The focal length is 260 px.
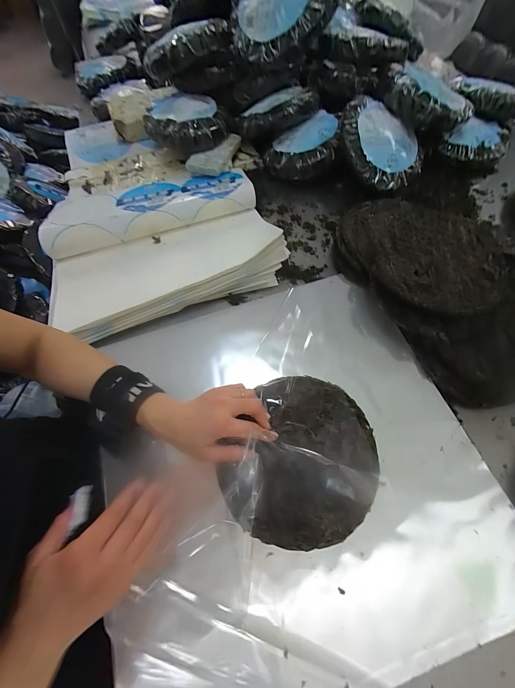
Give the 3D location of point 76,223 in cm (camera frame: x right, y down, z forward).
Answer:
(-35.3, -23.6, 51.7)

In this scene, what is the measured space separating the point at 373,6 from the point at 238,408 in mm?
908

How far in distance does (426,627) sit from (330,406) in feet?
0.834

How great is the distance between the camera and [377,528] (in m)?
0.336

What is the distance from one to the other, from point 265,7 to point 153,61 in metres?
0.238

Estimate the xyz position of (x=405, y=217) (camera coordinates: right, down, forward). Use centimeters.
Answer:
(25.2, -21.6, 45.2)

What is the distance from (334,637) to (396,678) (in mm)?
68

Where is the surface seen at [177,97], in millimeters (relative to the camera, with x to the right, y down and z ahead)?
(-177, -546, 587)

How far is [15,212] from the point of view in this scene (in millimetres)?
705

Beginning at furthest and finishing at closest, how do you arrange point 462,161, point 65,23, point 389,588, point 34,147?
point 65,23 > point 34,147 > point 462,161 > point 389,588

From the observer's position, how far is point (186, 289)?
465 millimetres

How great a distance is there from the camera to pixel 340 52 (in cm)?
55.2

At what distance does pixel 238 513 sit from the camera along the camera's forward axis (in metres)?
0.316

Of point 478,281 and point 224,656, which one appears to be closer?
point 224,656

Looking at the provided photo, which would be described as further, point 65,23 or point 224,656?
point 65,23

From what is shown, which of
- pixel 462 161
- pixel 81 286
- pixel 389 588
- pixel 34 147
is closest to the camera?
pixel 389 588

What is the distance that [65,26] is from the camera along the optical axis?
4.003ft

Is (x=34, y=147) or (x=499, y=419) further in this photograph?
(x=34, y=147)

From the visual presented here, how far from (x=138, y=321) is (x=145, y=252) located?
0.157 metres

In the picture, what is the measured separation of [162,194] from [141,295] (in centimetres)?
22.2

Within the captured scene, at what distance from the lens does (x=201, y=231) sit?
557 millimetres

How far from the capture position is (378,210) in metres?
0.521

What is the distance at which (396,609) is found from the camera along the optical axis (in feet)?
0.989
